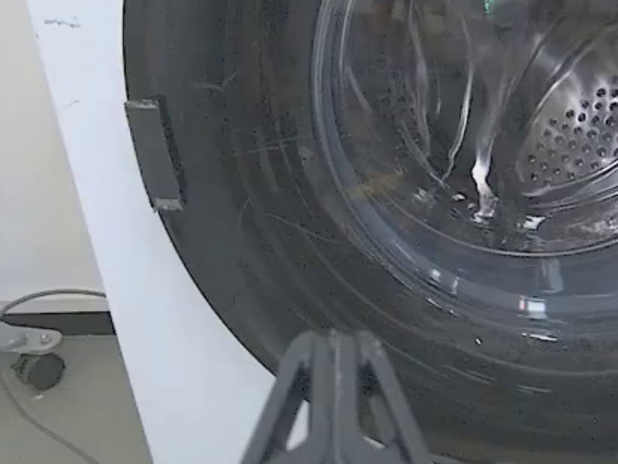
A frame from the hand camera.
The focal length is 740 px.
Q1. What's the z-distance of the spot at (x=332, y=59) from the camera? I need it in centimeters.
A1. Around 43.2 centimeters

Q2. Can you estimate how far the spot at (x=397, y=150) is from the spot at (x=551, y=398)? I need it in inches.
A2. Around 7.3 inches

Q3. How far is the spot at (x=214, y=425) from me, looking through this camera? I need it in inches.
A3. Around 21.3 inches

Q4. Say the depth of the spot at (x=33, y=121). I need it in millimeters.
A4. Around 1057 millimeters

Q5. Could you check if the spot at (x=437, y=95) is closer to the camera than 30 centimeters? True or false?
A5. False

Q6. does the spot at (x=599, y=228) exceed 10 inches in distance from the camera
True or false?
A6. True

